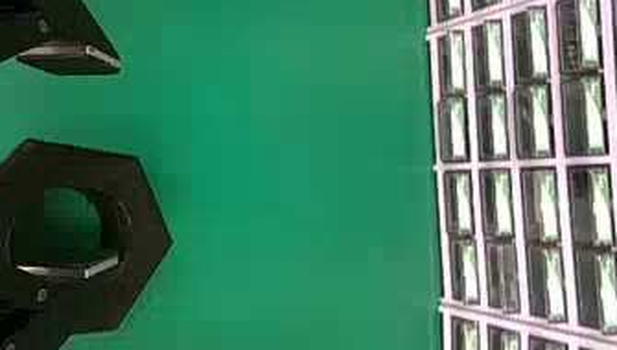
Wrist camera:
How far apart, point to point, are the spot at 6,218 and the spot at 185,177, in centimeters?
Somewhere around 11.9 cm.
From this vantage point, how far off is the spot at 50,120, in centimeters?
Its depth is about 21.3 cm.
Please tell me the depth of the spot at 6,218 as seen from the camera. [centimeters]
About 15.7 cm from the camera.
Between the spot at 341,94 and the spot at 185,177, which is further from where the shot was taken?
The spot at 341,94 is further.
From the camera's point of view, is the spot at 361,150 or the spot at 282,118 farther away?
I think the spot at 361,150.
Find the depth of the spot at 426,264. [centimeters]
Looks like 47.4 cm.
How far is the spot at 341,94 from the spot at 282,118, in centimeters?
About 8.1 cm.
